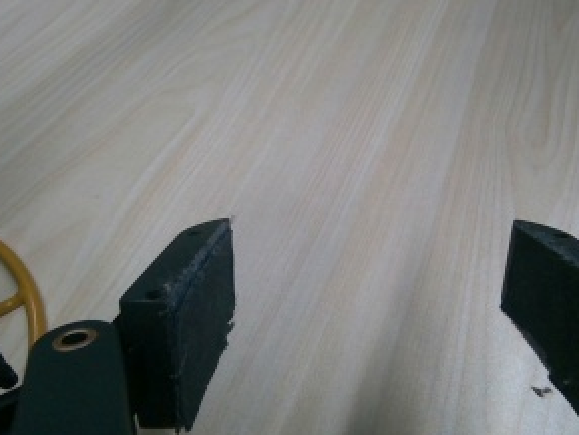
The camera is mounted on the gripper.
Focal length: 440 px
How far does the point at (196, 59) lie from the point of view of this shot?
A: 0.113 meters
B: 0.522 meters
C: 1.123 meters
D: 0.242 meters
D

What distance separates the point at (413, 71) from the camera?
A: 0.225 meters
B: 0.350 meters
A

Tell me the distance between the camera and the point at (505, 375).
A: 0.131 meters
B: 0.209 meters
A

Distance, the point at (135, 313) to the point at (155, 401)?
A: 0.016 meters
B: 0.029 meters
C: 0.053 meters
A

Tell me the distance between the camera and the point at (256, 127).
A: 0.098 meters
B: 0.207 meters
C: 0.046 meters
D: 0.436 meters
B

